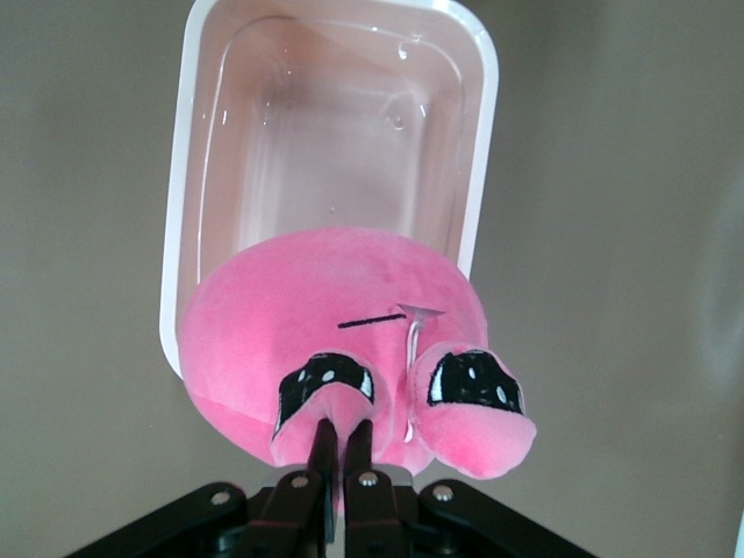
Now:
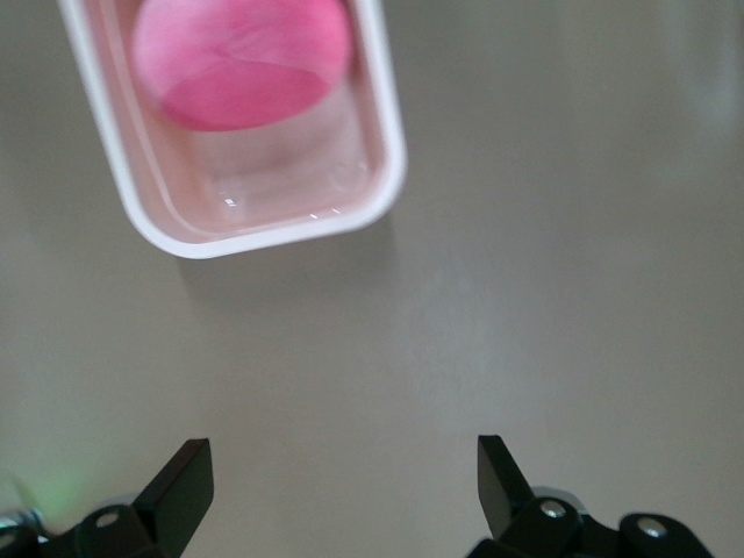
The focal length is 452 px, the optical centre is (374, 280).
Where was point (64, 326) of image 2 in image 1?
[26, 375]
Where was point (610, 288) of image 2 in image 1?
[581, 499]
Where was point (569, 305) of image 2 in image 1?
[539, 502]
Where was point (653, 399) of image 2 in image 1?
out of view
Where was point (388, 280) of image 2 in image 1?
hidden
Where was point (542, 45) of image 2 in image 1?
[591, 266]
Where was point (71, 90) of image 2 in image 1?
[131, 149]
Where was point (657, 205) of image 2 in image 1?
[644, 436]
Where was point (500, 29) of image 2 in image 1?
[560, 239]
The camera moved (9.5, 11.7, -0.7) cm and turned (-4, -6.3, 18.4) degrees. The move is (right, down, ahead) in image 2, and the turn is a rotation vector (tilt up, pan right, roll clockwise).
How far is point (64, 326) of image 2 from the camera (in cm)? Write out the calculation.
Same point in image 1: (26, 375)
Lens distortion: small
Corrected for the turn = (26, 375) rotated by (4, 6.3, -18.4) degrees = (142, 426)
Shift in y = 426 - 326 = 100 px
Pixels from centre = 426 - 280 = 146 px
Depth = (focal length * move down - pixels from centre * move ahead) / shift = (452 * 11.7 - 146 * (-0.7)) / 100 = (5288.4 - (-102.2)) / 100 = 5390.6 / 100 = 53.9 cm
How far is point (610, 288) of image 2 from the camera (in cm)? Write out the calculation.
Same point in image 1: (581, 499)
Lens distortion: small
Corrected for the turn = (581, 499) rotated by (4, 6.3, -18.4) degrees = (695, 388)
Shift in y = 388 - 288 = 100 px
Pixels from centre = 388 - 280 = 108 px
Depth = (focal length * move down - pixels from centre * move ahead) / shift = (452 * 11.7 - 108 * (-0.7)) / 100 = (5288.4 - (-75.6)) / 100 = 5364 / 100 = 53.6 cm
